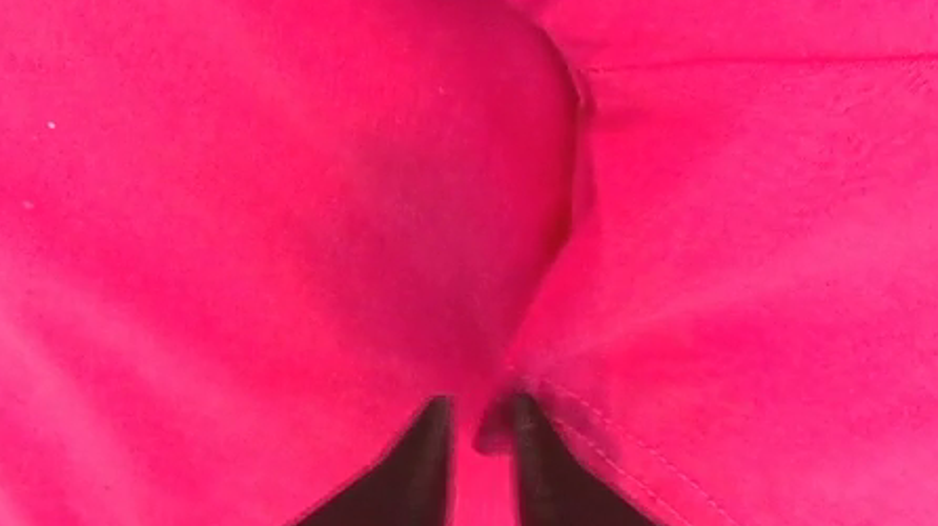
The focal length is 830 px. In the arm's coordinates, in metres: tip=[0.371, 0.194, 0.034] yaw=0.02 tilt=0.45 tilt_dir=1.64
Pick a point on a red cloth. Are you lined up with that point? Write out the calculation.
Red cloth: pixel (257, 118)
Going straight down, the gripper lands at: (483, 375)
Error right in the picture ≈ -0.038 m
Error up in the picture ≈ 0.050 m
Picture right, in the arm's axes = (cos(yaw), sin(yaw)) = (cos(0.02), sin(0.02)) = (1.000, 0.020)
Picture up, in the arm's axes = (-sin(yaw), cos(yaw)) = (-0.020, 1.000)
Move = error right × picture right + error up × picture up = -0.038 × (1.000, 0.020) + 0.050 × (-0.020, 1.000) = (-0.039, 0.049) m
Target = tip + move = (0.371, 0.194) + (-0.039, 0.049) = (0.332, 0.243) m
Distance to move = √((-0.039)² + 0.049²) = 0.063 m
Lined up (within 0.02 m)? 0.063 ≥ 0.02, so no
